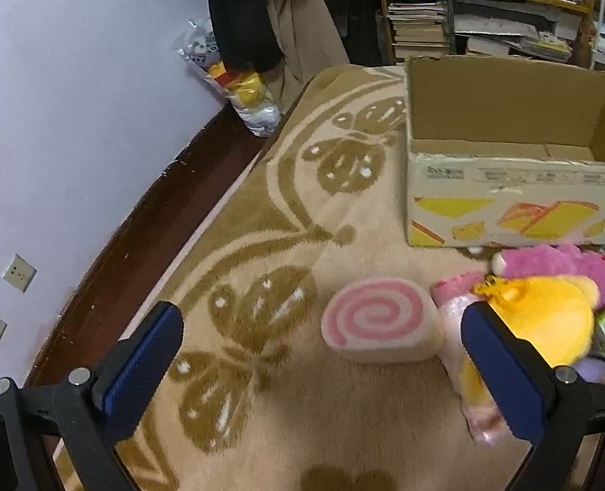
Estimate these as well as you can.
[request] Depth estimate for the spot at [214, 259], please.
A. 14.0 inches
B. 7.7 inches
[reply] A.
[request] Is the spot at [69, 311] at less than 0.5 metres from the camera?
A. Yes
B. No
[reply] B.
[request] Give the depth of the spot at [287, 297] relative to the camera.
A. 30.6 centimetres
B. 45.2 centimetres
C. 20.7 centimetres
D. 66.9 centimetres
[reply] A.
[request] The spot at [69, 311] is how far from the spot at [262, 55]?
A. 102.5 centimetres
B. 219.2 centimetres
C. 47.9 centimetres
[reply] A.
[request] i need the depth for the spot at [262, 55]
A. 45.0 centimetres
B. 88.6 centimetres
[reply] B.
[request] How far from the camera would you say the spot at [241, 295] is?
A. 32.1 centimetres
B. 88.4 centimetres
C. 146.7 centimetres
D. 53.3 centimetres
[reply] A.
